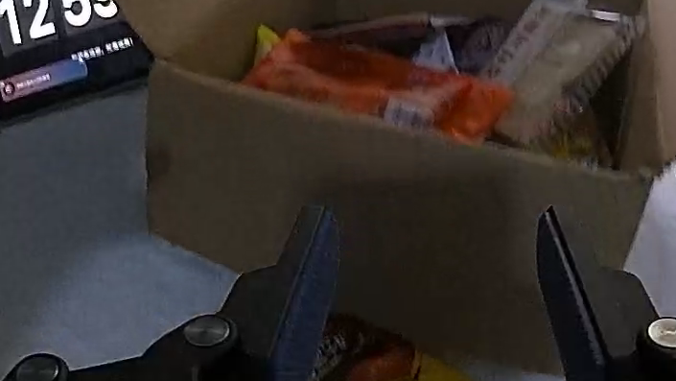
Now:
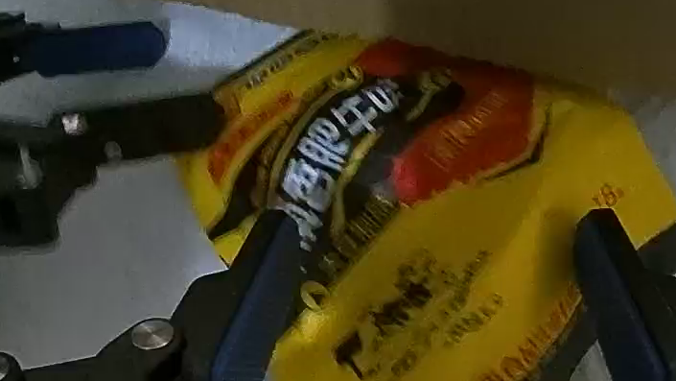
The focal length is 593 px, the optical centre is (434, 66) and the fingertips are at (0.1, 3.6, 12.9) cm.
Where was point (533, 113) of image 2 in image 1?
[416, 357]
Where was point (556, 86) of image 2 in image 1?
[424, 351]
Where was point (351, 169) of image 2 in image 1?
[326, 371]
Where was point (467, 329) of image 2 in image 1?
out of view
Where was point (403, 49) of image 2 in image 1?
[347, 317]
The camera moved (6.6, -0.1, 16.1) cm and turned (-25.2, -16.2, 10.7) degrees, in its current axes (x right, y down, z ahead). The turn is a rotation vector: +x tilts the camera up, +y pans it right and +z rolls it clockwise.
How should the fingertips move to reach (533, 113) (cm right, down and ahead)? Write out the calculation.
Match in image 1: (416, 357)
Lens distortion: noticeable, but triangulation still works here
Corrected for the turn = (416, 357) rotated by (25.2, 16.2, -10.7) degrees = (610, 64)
Shift in x = 610 - 533 = 77 px
Pixels from centre = 610 - 434 = 176 px
Depth = (focal length × move right - pixels from centre × move ahead) / shift = (593 × 6.6 - 176 × 16.1) / 77 = (3913.8 - 2833.6) / 77 = 1080.2 / 77 = 14.0 cm
Right of the camera = (x - centre x) × depth / focal length = (533 - 434) × 14.0 / 593 = 2.3 cm
Down from the camera = (y - centre y) × depth / focal length = (113 - 66) × 14.0 / 593 = 1.1 cm
Offset = (right, down, depth) - fingertips = (2.3, 1.1, 14.0) - (0.1, 3.6, 12.9) = (2.2, -2.5, 1.1) cm
Is that point where the fingertips would close? no
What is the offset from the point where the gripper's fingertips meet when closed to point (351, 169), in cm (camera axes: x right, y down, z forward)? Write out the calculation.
Match in image 1: (326, 371)
Lens distortion: noticeable, but triangulation still works here
Corrected for the turn = (326, 371) rotated by (25.2, 16.2, -10.7) degrees = (528, 84)
Shift in x = 528 - 351 = 177 px
Pixels from centre = 528 - 434 = 94 px
Depth = (focal length × move right - pixels from centre × move ahead) / shift = (593 × 6.6 - 94 × 16.1) / 177 = (3913.8 - 1513.4) / 177 = 2400.4 / 177 = 13.6 cm
Right of the camera = (x - centre x) × depth / focal length = (351 - 434) × 13.6 / 593 = -1.9 cm
Down from the camera = (y - centre y) × depth / focal length = (169 - 66) × 13.6 / 593 = 2.4 cm
Offset = (right, down, depth) - fingertips = (-1.9, 2.4, 13.6) - (0.1, 3.6, 12.9) = (-2.0, -1.2, 0.7) cm
Is that point where the fingertips would close? maybe
